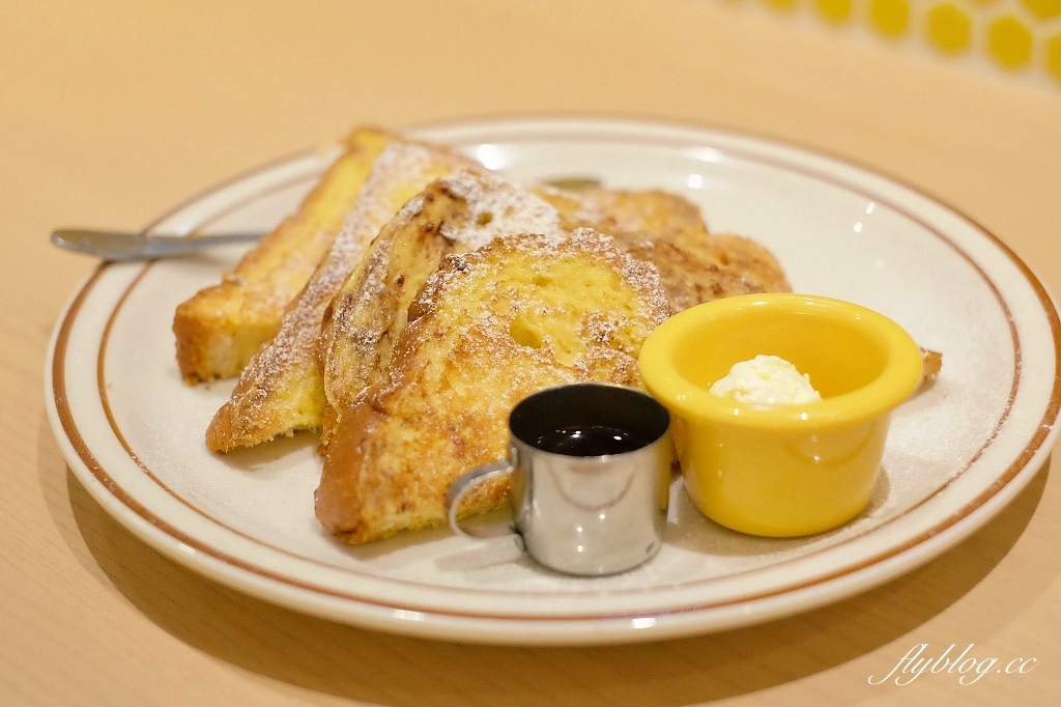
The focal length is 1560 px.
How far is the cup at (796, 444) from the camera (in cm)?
38.8
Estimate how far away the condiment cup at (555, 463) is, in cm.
37.4
